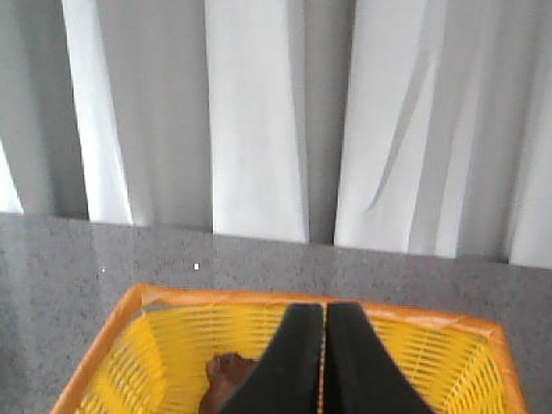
distance from camera to pixel (x=137, y=117) (meters)?
0.654 meters.
What depth would a depth sensor at the camera report for pixel (x=230, y=70) (meters)?
0.609 meters.
Estimate depth: pixel (x=421, y=133). In meters, please.
0.596 meters.
how far pixel (x=137, y=117) from pixel (x=255, y=201)
In meters, please.
0.146 meters.
What's the distance to pixel (x=104, y=193) from the camera position (meters)?
0.705 meters.
